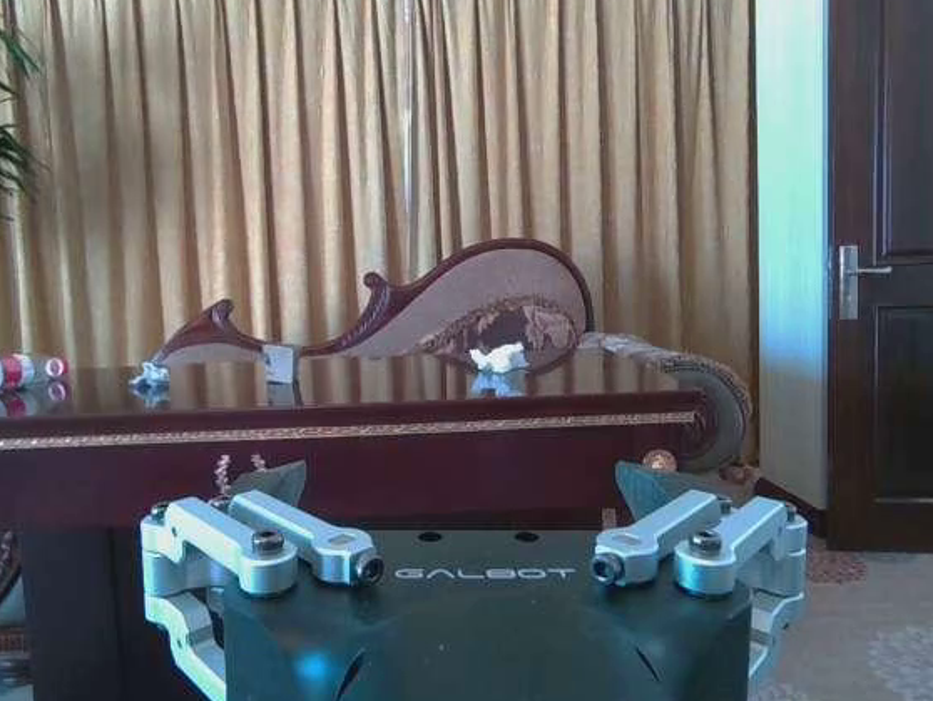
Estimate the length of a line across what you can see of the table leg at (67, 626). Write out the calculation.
Actual size: about 17.6 cm
Edges: (27, 630), (117, 622)
Apparent size = sqrt((117 - 27)^2 + (630 - 622)^2) = 90 px
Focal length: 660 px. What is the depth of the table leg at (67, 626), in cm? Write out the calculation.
Distance from the camera = focal length * actual size / apparent size = 660 * 17.6 / 90 = 129.1 cm
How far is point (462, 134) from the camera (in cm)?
291.9
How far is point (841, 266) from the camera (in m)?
2.048
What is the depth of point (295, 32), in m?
2.849
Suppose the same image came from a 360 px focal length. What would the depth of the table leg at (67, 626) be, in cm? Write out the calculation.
Distance from the camera = focal length * actual size / apparent size = 360 * 17.6 / 90 = 70.4 cm
